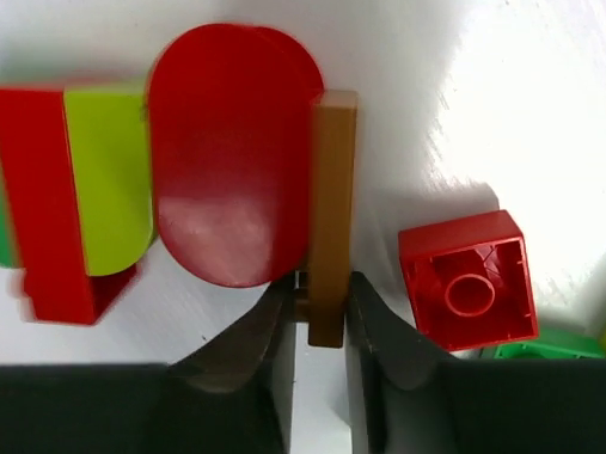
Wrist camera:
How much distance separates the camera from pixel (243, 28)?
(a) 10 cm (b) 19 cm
a
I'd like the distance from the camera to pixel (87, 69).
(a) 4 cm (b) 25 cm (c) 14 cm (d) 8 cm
c
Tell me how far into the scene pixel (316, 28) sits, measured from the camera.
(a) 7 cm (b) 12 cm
b
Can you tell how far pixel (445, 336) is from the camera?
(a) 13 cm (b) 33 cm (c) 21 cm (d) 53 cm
a
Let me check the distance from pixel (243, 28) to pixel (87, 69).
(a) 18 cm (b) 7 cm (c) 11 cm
b
